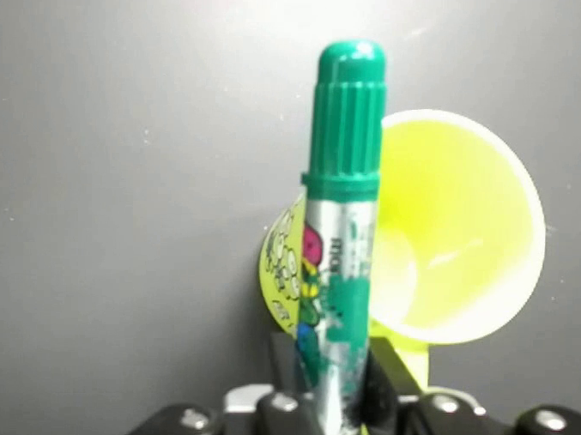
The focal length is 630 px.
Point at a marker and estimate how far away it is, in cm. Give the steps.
Pixel: (350, 90)
Endpoints: (302, 253), (370, 258)
Size in the image = sqrt((370 - 302)^2 + (258 - 253)^2) = 68 px
Real size: about 1.6 cm
Depth = focal length * real size / size in the image = 630 * 1.6 / 68 = 14.8 cm
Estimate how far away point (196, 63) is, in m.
0.32
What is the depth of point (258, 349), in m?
0.31
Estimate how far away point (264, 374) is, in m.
0.31
